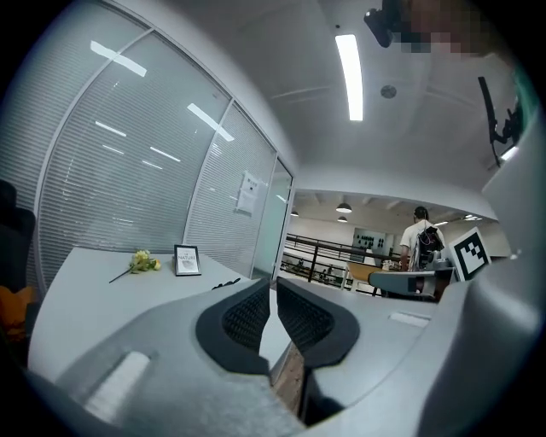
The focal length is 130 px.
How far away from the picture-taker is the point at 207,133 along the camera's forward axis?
984mm

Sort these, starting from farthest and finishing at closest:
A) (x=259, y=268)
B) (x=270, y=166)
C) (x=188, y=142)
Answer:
(x=259, y=268) → (x=270, y=166) → (x=188, y=142)

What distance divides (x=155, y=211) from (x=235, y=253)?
40.64 inches

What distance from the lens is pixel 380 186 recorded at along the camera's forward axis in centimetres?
217.1

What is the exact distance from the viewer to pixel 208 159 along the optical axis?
41.61 inches

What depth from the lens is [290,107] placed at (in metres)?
2.10

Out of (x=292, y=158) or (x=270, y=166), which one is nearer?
(x=270, y=166)

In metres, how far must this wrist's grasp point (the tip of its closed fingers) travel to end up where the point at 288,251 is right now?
3.22

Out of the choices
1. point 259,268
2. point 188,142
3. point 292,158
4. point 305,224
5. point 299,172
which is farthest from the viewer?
point 305,224

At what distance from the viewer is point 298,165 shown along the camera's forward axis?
2.98 meters

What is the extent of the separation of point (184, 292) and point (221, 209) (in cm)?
92.5

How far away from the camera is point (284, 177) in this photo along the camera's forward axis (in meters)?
2.58

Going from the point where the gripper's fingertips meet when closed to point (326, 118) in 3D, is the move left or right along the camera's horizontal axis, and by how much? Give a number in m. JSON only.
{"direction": "right", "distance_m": 1.128}

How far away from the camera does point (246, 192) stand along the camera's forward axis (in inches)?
62.51

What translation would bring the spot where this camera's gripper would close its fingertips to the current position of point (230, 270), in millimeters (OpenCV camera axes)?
(-323, 350, 801)

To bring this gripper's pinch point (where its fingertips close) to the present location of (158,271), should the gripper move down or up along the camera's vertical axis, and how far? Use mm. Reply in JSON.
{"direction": "down", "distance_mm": 256}

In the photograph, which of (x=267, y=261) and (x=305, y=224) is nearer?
(x=267, y=261)

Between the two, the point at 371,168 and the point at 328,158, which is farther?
the point at 328,158

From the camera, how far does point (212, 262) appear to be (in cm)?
97.0

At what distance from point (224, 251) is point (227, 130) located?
1328 millimetres

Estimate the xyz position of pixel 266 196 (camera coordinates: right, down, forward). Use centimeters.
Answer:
(-9.0, -31.8, 198.8)

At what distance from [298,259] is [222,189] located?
2.38 m

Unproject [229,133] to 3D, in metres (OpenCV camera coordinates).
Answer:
(-0.457, -0.885, 1.186)

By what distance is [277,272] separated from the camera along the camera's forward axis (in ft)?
9.18

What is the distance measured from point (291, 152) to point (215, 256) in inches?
96.48

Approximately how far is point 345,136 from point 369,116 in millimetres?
811

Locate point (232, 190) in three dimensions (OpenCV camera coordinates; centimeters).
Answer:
(-44.3, -29.3, 138.2)
